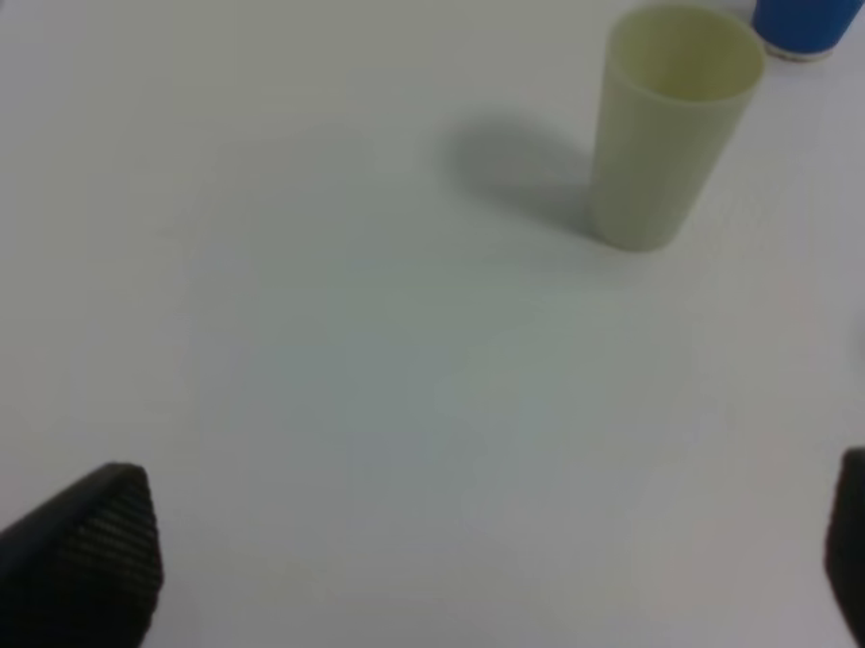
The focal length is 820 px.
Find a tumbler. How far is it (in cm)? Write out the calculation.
Position in the image: (669, 124)
Opposite edges: (597, 118), (730, 137)
Size in pixels = √((730 − 597)² + (137 − 118)²) = 134 px
Real size ≈ 6.6 cm
Distance = focal length × real size ÷ size in pixels = 820 × 6.6 ÷ 134 = 40.4 cm
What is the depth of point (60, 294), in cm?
44.2
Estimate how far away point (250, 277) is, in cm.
45.2
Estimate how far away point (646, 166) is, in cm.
40.3
